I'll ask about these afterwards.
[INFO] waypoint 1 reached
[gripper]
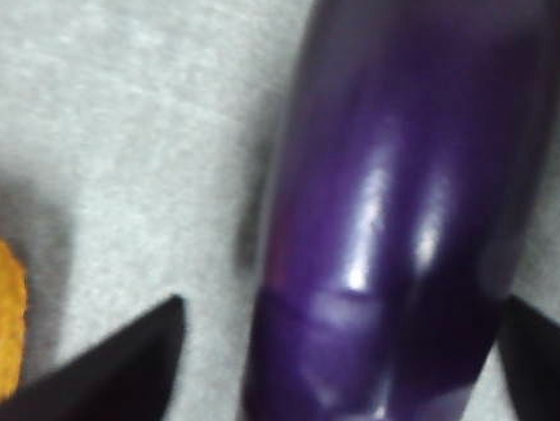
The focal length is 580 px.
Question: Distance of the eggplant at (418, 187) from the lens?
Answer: Roughly 7.9 cm.

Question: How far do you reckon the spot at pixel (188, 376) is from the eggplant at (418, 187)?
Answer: Roughly 9.2 cm.

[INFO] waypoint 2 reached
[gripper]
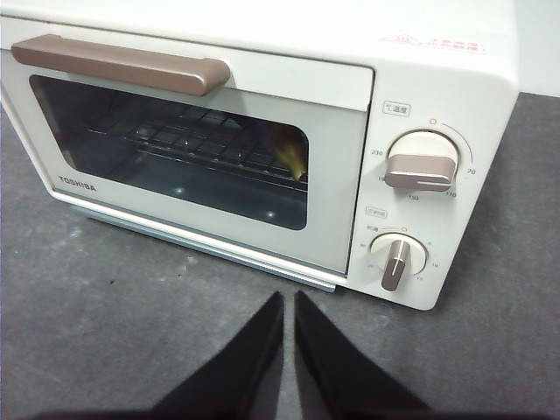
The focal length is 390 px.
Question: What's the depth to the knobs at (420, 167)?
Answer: Roughly 20.0 cm.

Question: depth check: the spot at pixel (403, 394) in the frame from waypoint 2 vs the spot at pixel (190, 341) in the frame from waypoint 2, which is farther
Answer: The spot at pixel (190, 341) in the frame from waypoint 2.

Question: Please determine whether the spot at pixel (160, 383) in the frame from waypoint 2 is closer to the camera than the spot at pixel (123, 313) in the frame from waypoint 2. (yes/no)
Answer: Yes.

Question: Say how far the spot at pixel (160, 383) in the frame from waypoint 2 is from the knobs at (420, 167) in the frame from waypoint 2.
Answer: Roughly 22.3 cm.

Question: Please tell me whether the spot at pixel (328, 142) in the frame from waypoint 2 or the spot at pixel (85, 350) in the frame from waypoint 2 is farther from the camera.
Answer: The spot at pixel (85, 350) in the frame from waypoint 2.

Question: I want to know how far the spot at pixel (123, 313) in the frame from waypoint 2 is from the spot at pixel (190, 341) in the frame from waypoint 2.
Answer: Roughly 6.2 cm.

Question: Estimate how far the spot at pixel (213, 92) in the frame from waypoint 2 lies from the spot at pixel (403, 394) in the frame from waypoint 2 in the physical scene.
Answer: Roughly 20.4 cm.

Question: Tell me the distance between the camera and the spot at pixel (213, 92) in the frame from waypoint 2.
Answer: Roughly 23.4 cm.

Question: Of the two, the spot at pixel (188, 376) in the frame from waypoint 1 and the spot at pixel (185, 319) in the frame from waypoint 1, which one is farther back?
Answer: The spot at pixel (188, 376) in the frame from waypoint 1.

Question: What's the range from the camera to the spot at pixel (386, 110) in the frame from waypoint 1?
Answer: Roughly 7.8 cm.

